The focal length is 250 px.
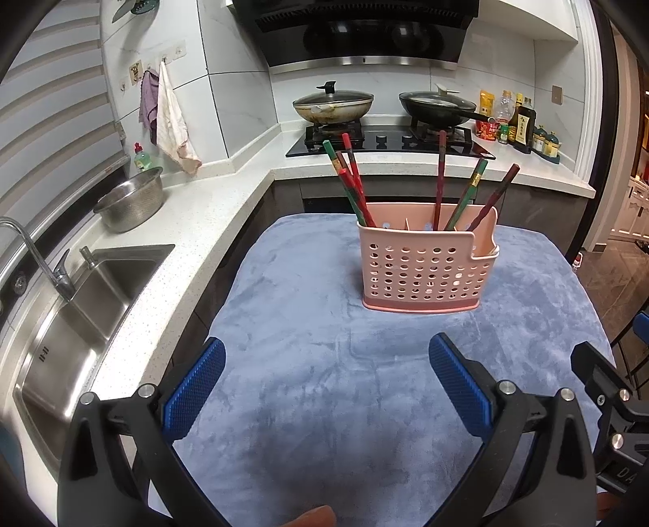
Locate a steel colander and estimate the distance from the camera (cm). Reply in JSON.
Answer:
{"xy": [132, 202], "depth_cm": 53.5}

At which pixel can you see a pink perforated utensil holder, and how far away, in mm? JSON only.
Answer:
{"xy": [425, 271], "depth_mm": 292}

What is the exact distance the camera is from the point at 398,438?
21.7 cm

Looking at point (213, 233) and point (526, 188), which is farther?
point (526, 188)

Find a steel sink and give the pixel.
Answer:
(80, 317)

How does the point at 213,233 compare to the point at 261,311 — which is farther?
the point at 213,233

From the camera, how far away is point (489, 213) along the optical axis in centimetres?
27.6

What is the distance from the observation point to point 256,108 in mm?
879

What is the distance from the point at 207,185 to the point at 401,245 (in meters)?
0.681

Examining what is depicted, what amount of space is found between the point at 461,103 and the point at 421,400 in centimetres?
100.1

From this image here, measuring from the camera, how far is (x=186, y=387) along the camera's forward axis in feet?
0.236

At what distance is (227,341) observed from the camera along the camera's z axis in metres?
0.349

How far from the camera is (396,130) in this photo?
95.5 centimetres

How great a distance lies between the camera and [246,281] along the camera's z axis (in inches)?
17.46

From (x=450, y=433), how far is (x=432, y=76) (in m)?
1.333

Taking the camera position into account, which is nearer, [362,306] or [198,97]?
[362,306]

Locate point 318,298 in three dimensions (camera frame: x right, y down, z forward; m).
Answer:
(-0.010, 0.056, 0.390)

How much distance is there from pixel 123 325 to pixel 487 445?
47.7 centimetres

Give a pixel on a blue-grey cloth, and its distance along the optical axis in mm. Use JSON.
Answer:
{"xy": [324, 405], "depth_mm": 259}

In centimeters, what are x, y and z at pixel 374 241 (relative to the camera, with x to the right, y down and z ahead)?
(5.7, -2.5, 28.3)

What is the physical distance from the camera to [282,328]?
354 millimetres
